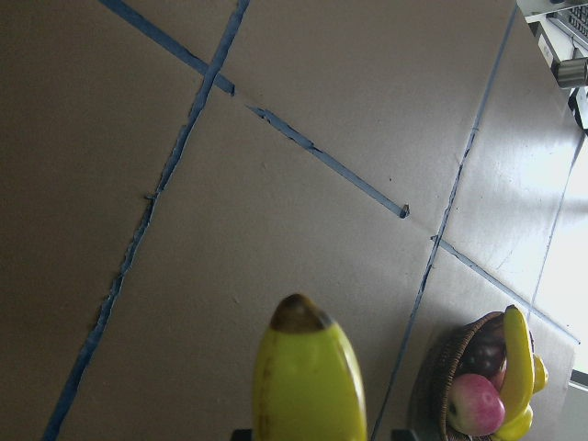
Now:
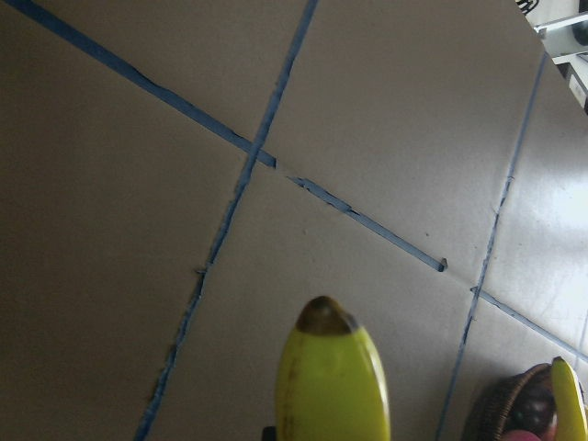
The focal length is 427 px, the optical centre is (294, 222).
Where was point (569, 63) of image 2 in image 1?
[539, 22]
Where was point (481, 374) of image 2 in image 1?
[438, 321]
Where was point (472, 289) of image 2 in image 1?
[433, 238]
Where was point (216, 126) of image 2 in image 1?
[168, 42]
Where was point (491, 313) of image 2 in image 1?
[449, 263]
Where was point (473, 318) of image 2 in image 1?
[432, 266]
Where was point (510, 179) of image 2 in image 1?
[475, 131]
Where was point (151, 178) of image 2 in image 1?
[95, 92]
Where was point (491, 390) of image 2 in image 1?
[447, 338]
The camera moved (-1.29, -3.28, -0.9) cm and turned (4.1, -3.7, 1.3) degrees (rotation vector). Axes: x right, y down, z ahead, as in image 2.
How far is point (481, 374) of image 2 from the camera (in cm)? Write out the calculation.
Same point in image 1: (438, 321)
Lens distortion: small
With the camera's turn undone = (438, 321) rotated by (-4.1, 3.7, -1.3) degrees = (475, 353)
Disparity in y = 353 − 374 = -21 px
Pixels from centre = 353 − 222 = 131 px
Depth = (focal length × move down − pixels from centre × move ahead) / disparity = (427 × (-3.28) − 131 × (-0.9)) / (-21) = (-1400.56 − (-117.9)) / (-21) = -1282.66 / (-21) = 61.1 cm
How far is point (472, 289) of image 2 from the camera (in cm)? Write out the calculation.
Same point in image 1: (433, 238)
Lens distortion: small
With the camera's turn undone = (433, 238) rotated by (-4.1, 3.7, -1.3) degrees = (466, 266)
Disparity in y = 266 − 289 = -23 px
Pixels from centre = 266 − 222 = 44 px
Depth = (focal length × move down − pixels from centre × move ahead) / disparity = (427 × (-3.28) − 44 × (-0.9)) / (-23) = (-1400.56 − (-39.6)) / (-23) = -1360.96 / (-23) = 59.2 cm
